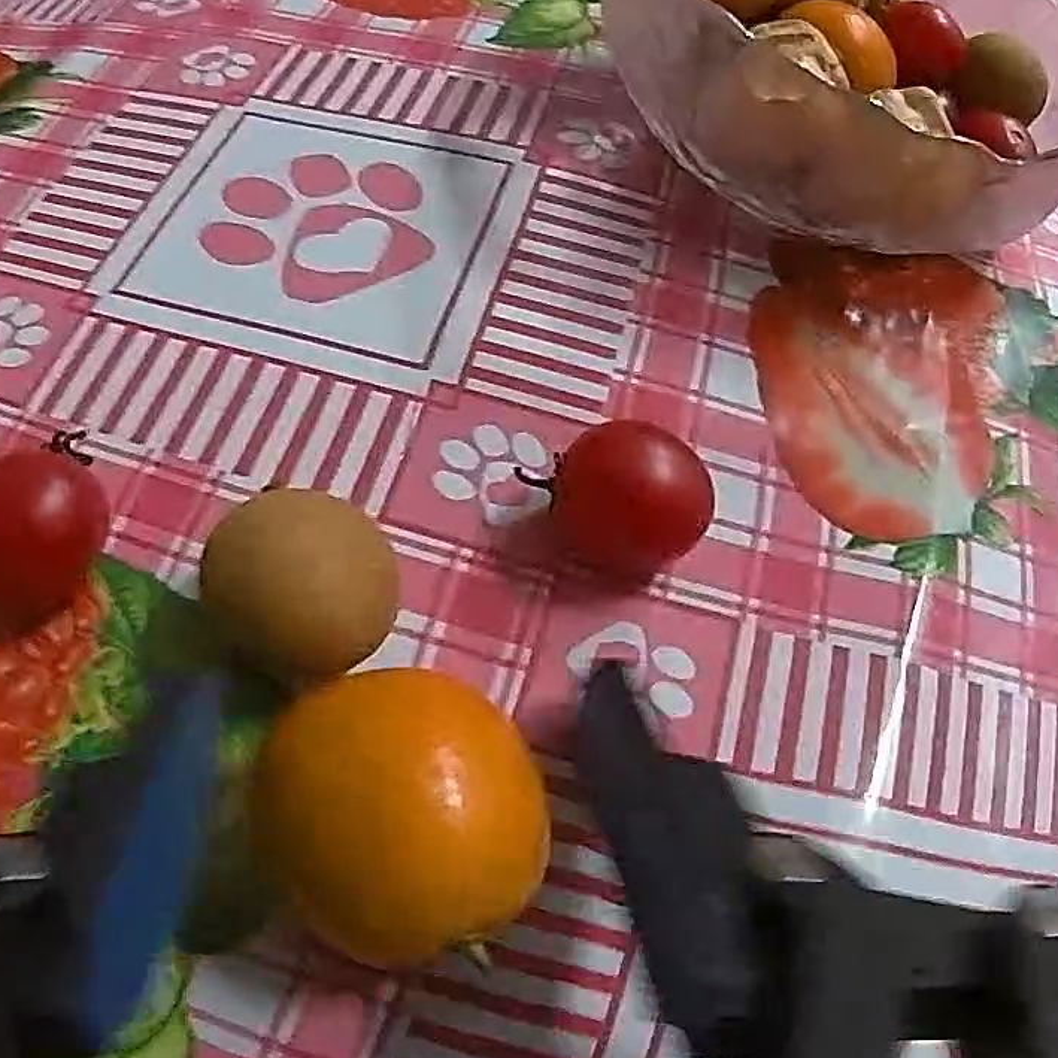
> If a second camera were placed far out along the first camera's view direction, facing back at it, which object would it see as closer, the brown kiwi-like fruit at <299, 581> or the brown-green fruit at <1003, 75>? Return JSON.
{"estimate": "the brown-green fruit"}
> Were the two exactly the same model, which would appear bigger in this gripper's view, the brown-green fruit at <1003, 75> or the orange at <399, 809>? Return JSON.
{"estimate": "the orange"}
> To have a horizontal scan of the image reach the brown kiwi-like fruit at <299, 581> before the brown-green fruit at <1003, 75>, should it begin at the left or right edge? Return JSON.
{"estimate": "left"}
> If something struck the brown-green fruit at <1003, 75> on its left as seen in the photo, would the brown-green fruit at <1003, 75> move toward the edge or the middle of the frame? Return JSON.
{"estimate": "the edge"}
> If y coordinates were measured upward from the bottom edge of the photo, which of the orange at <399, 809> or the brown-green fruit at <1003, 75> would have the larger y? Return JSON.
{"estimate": "the brown-green fruit"}
